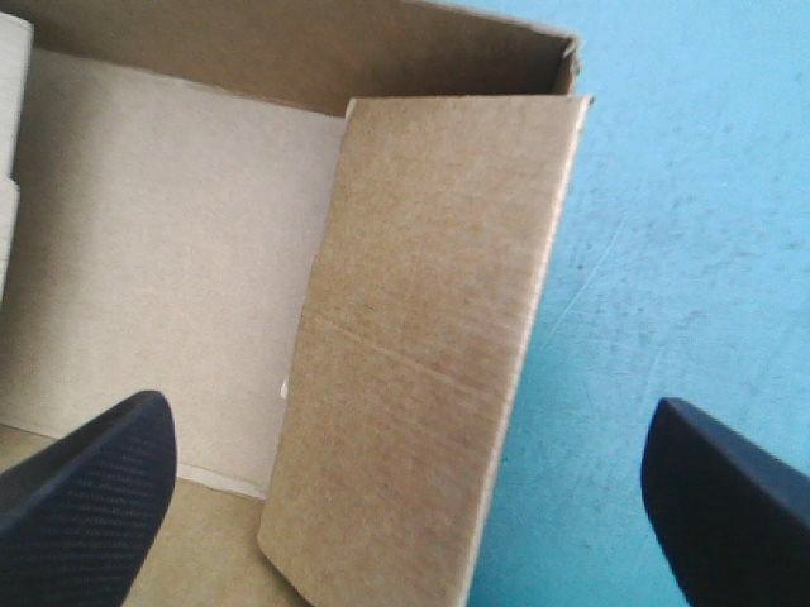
the box located at (291, 205) sideways correction: 2.1 inches to the left
the box located at (291, 205) distance along gripper axis: 6.9 inches
